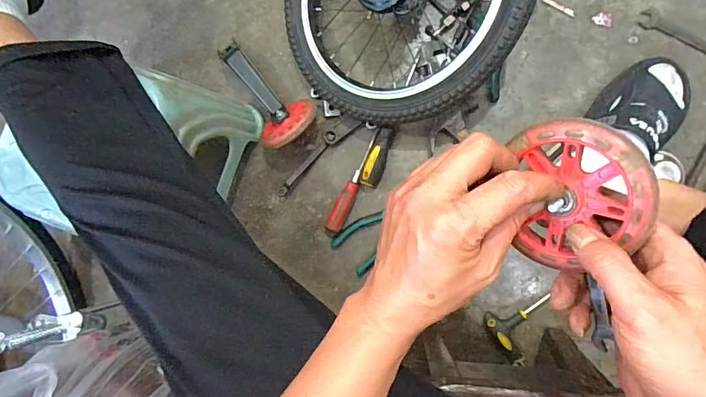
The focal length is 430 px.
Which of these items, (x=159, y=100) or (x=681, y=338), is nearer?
(x=681, y=338)

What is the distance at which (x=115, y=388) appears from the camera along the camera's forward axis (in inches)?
17.54

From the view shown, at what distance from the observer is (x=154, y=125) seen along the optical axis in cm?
48.8

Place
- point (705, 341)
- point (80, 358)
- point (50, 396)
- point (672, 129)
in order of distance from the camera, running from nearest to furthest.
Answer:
point (705, 341) → point (50, 396) → point (80, 358) → point (672, 129)

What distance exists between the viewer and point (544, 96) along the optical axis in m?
0.681

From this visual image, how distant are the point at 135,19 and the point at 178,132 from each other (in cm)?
36.8

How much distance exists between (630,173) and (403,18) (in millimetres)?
486

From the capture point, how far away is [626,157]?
0.259 metres

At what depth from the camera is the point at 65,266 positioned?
74.0cm

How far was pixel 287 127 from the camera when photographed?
657 millimetres

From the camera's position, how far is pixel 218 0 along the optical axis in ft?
2.489

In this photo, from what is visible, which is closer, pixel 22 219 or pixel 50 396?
pixel 50 396

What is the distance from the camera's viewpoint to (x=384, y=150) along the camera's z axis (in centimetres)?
69.3

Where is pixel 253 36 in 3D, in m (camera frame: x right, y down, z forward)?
(-0.174, -0.285, 0.753)

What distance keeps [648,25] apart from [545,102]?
18.7cm

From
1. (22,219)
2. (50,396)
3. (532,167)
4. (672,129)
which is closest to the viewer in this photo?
(532,167)

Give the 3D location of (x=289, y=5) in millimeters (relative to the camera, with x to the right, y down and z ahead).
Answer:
(-103, -313, 695)

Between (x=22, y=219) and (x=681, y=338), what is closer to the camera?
(x=681, y=338)

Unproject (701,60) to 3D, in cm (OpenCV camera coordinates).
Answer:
(52.9, -20.9, 64.9)

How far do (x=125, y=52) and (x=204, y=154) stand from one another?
0.332 m

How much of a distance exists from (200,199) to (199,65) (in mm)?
398

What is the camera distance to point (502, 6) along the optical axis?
538mm

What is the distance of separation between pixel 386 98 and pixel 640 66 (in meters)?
0.363
